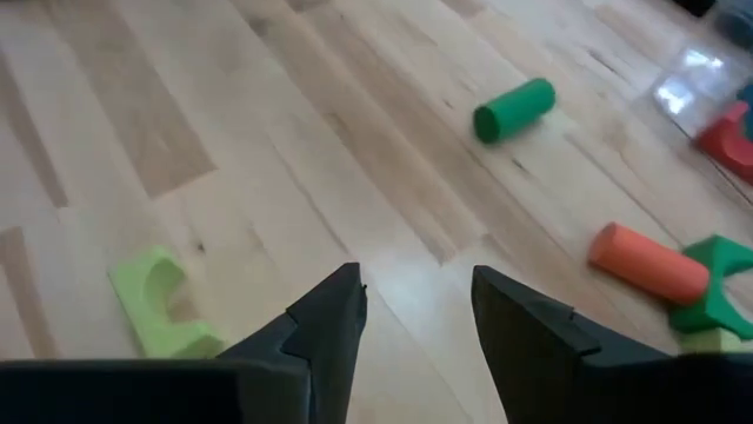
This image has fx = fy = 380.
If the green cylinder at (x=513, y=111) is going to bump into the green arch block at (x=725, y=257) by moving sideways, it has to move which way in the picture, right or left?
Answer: Right
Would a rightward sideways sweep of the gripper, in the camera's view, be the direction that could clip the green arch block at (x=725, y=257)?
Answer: Yes
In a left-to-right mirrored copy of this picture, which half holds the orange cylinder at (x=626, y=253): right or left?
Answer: Left
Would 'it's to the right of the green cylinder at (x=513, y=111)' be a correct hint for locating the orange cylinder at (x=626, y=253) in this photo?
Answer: Yes
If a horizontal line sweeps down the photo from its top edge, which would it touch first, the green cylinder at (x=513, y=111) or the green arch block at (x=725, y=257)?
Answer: The green cylinder
